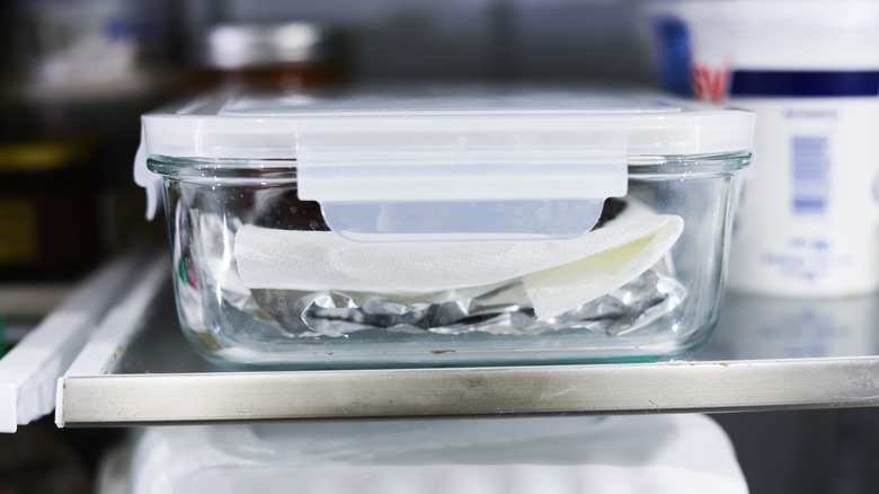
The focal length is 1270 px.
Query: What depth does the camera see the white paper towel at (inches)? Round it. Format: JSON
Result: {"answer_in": 16}
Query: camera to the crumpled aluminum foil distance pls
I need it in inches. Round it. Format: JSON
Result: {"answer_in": 16}
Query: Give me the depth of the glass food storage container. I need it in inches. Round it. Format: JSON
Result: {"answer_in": 16}
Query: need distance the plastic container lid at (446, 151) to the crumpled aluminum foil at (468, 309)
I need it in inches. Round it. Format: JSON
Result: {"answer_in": 2}
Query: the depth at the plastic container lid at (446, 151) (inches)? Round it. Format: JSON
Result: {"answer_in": 15}
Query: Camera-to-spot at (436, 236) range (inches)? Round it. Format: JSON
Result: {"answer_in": 16}
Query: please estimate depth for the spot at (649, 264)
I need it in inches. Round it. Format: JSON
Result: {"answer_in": 16}
